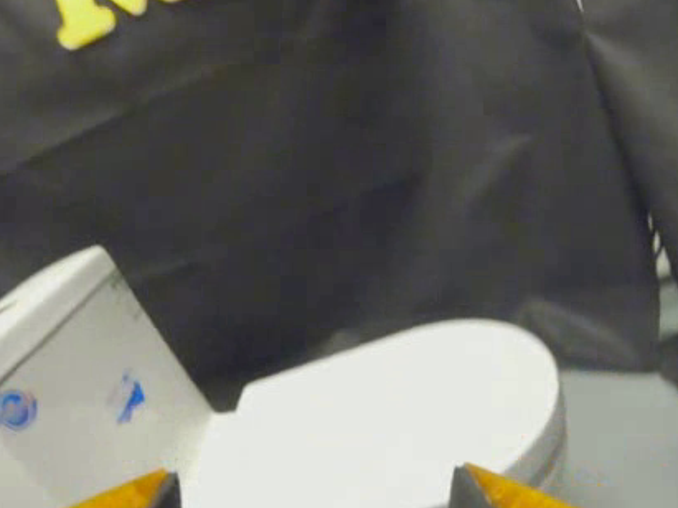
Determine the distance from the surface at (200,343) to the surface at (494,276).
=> Straight line: 74.5 cm.
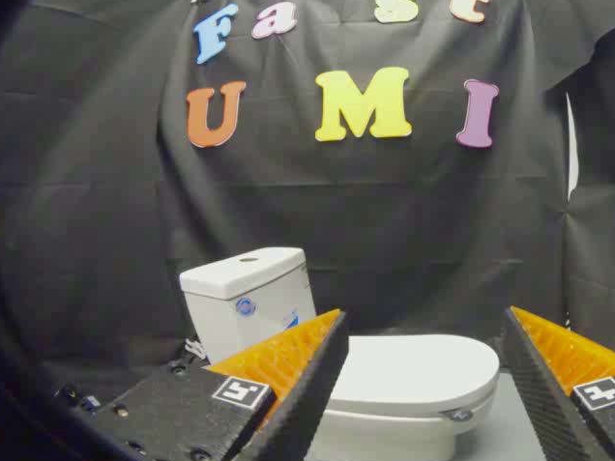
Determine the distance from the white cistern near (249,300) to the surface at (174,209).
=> Straight line: 100.5 cm.
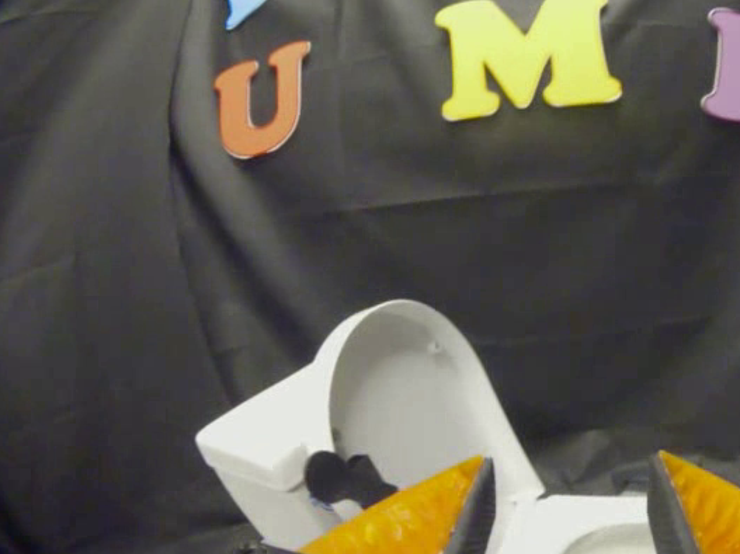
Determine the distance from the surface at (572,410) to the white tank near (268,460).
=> Straight line: 95.5 cm.
